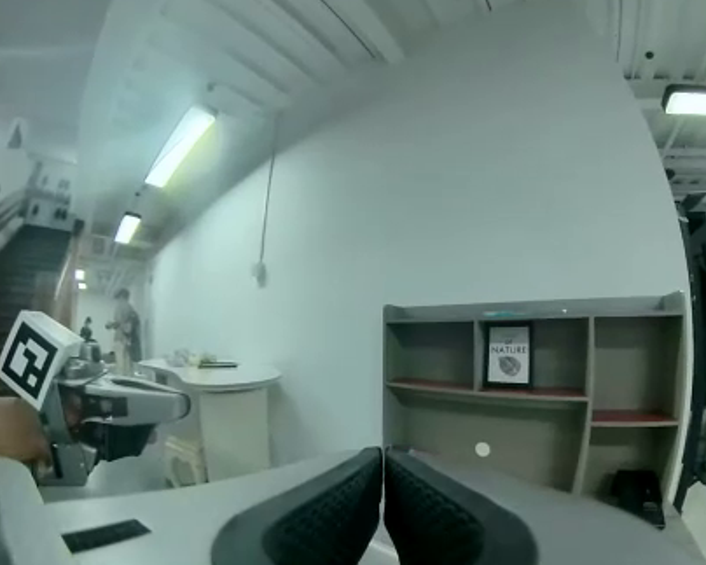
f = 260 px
Is the camera more than 99 cm away from the framed card at column 511, row 355? Reply YES or NO.
=> NO.
Could you check which is nearer to the camera, point column 603, row 459 or point column 299, row 146?
=> point column 603, row 459
I'd like the distance from the camera to point column 182, row 366. I need it in cm. Digits only.
=> 130
Measured from the camera, is point column 201, row 285 farther than point column 533, row 170? Reply YES or NO.
=> YES.
Is it the case that point column 287, row 177 lies farther from the camera than point column 156, row 294? Reply YES or NO.
=> NO.
Distance from point column 299, row 146 to the framed card at column 511, row 355? I need it in cm. Digits only.
=> 173
